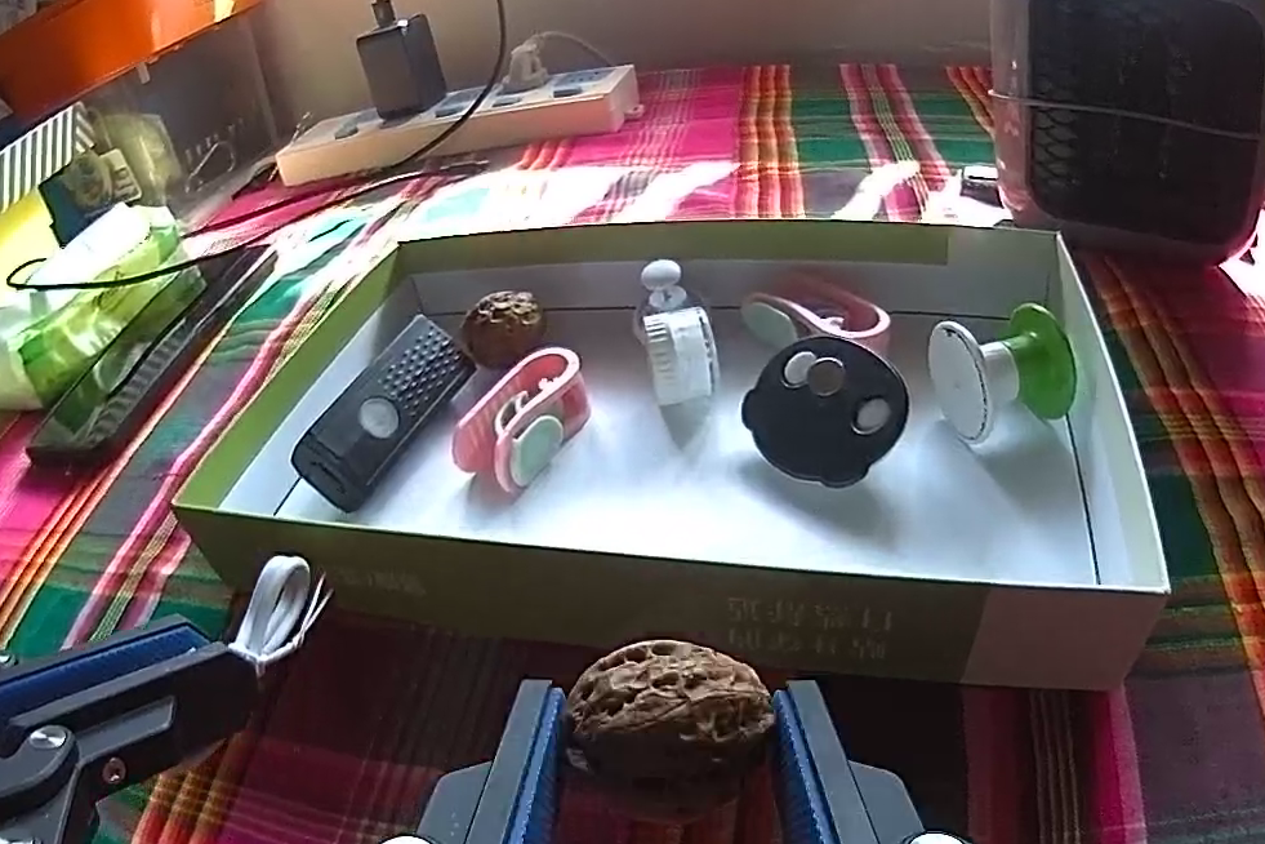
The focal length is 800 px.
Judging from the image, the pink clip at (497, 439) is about 44 millimetres long.
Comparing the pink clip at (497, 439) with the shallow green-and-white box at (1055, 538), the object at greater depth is the pink clip.
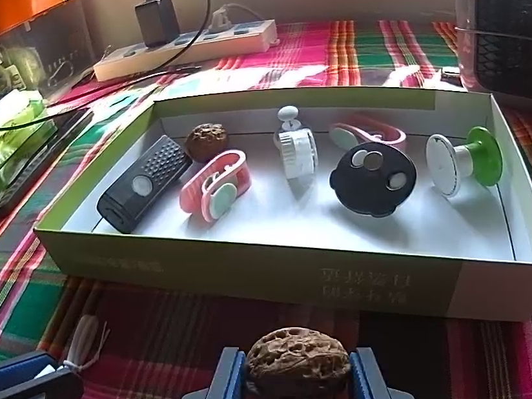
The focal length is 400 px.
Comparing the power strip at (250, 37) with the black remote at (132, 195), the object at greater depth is the power strip.
